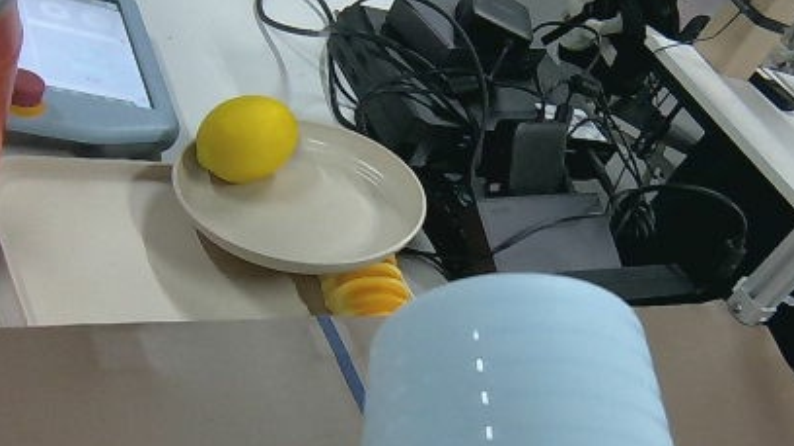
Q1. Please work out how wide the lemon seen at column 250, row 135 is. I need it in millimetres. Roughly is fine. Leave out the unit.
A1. 77

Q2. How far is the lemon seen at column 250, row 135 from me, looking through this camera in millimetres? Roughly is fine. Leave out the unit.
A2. 703

